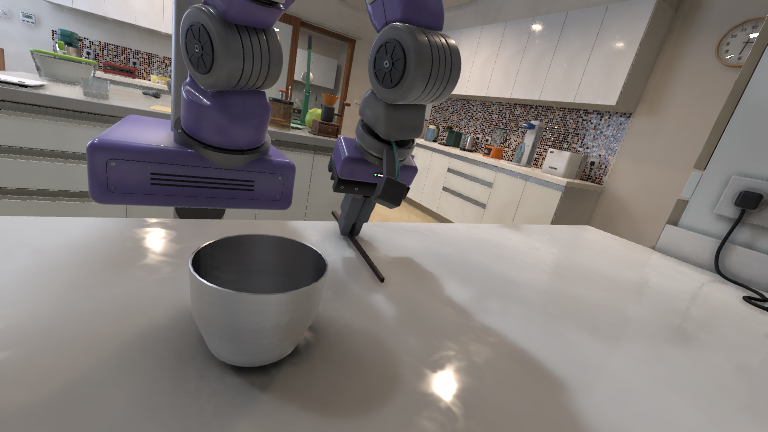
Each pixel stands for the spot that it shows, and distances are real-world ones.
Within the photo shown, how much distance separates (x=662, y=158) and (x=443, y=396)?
3.203 m

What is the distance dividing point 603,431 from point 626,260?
544 mm

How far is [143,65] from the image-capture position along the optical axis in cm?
396.5

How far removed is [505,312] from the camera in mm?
340

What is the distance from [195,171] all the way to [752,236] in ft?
3.497

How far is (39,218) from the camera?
0.325 metres

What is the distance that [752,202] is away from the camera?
631 mm

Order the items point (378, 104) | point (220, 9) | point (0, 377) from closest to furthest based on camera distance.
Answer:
point (0, 377) < point (378, 104) < point (220, 9)

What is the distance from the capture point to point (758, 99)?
64.9cm

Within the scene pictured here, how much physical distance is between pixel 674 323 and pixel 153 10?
4987 mm

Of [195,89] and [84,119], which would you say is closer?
[195,89]

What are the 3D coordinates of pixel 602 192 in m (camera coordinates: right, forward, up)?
(1.959, 2.877, 0.211)

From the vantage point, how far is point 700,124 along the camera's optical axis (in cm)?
233.9

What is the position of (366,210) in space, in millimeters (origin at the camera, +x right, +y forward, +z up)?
(-23, 422, 7)

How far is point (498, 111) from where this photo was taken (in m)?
3.852

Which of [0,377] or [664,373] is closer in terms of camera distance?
[0,377]

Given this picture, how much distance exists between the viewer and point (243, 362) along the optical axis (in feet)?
0.654

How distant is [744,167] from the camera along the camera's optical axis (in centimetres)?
66.3

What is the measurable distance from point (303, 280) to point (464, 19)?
14.827ft

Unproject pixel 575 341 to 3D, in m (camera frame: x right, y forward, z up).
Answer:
(0.188, 0.314, -0.123)

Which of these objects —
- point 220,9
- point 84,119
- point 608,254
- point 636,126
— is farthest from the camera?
point 636,126

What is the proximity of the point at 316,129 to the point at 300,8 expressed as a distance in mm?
3816

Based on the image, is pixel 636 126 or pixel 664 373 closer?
pixel 664 373
